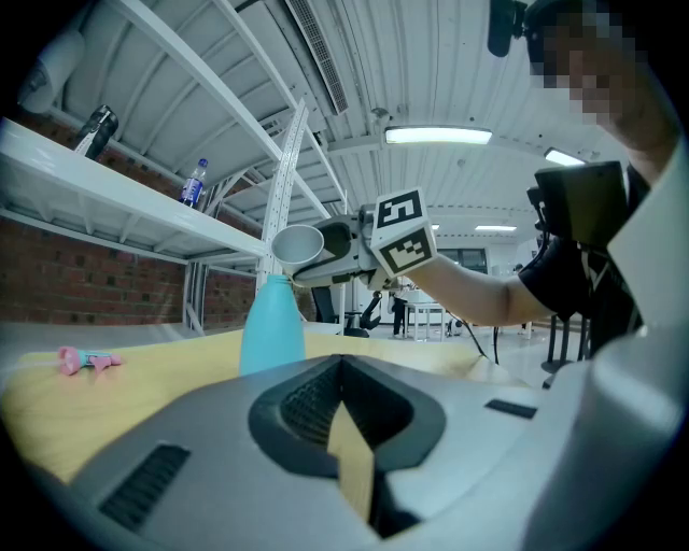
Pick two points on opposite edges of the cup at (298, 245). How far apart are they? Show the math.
Real size ≈ 7.3 cm
Edge pixels: (279, 260), (318, 230)
Size in the image = √((318 − 279)² + (260 − 230)²) = 49 px
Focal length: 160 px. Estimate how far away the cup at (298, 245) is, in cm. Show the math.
Distance from the camera = focal length × real size / size in the image = 160 × 7.3 / 49 = 23.8 cm
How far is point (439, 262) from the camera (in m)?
0.251
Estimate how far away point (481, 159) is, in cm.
171.8
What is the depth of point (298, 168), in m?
1.117
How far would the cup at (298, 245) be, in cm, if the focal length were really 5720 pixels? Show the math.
Distance from the camera = focal length × real size / size in the image = 5720 × 7.3 / 49 = 852.2 cm
